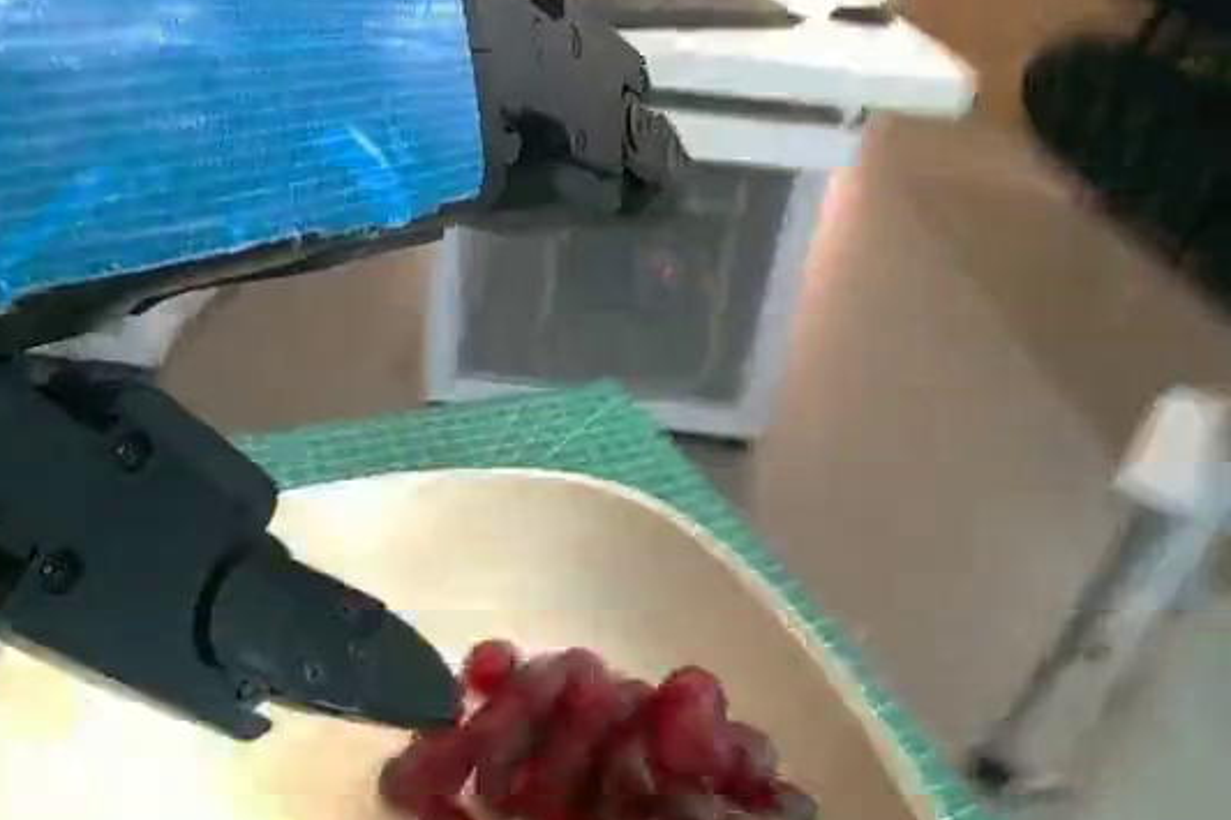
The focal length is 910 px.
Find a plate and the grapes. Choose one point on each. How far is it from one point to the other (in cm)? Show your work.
Plate: at (102, 802), depth ~ 24.7 cm
Grapes: at (620, 784), depth ~ 24.6 cm
Difference in the image plane ~ 14.2 cm
Depth difference = 24.7 - 24.6 = 0.1 cm
Distance = sqrt(difference in the image plane**2 + depth difference**2) = sqrt(14.2**2 + 0.1**2) = 14.2 cm
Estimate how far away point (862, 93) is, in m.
1.123
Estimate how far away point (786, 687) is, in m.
0.263
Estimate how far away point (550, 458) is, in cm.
44.7
